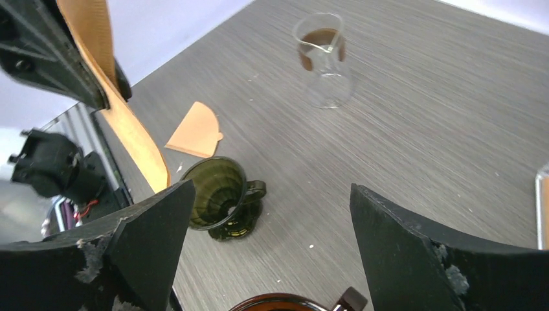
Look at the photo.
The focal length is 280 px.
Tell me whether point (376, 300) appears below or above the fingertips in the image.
below
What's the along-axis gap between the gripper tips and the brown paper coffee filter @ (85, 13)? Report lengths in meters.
0.073 m
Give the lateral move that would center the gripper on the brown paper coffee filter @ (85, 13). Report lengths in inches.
4.0 in left
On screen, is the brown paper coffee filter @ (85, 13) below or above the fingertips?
above
